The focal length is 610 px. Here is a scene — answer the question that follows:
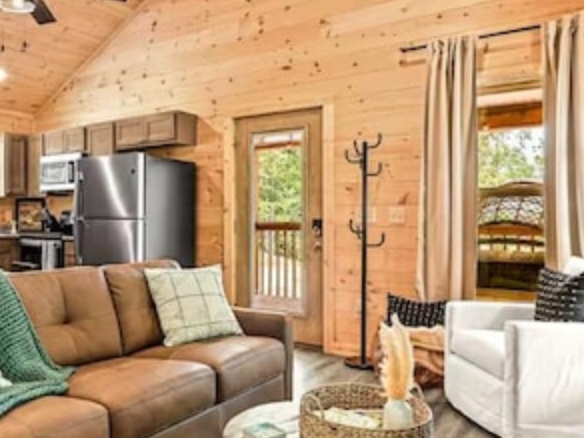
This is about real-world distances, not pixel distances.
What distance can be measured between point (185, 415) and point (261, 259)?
10.6ft

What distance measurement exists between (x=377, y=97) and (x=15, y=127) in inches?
172

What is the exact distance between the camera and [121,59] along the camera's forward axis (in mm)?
6271

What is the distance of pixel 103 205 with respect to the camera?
544cm

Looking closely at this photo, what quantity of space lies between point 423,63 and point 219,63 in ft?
6.18

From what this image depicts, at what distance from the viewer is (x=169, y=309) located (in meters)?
3.06

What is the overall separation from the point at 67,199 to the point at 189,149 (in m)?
1.88

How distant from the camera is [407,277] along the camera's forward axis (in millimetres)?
4684

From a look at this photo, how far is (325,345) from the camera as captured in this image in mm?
5021

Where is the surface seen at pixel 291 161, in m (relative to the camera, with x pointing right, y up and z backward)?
(-0.04, 0.49, -5.35)

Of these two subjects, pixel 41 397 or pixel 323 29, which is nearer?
pixel 41 397

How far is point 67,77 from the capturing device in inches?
261

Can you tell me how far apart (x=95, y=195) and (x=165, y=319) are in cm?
284

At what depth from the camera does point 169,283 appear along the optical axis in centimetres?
314

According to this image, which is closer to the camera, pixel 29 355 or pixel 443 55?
pixel 29 355

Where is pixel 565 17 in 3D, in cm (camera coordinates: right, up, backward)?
(166, 124, -417)

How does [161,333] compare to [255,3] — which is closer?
[161,333]

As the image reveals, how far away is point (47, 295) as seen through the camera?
268cm

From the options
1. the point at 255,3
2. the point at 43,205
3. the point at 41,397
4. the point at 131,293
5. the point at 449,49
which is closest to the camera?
the point at 41,397

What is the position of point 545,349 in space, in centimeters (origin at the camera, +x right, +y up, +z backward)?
(116, -62, -303)

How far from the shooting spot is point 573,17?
4121mm

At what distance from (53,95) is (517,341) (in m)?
5.71

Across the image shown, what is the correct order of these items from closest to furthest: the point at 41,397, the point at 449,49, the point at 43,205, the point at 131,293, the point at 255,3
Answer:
the point at 41,397 → the point at 131,293 → the point at 449,49 → the point at 255,3 → the point at 43,205
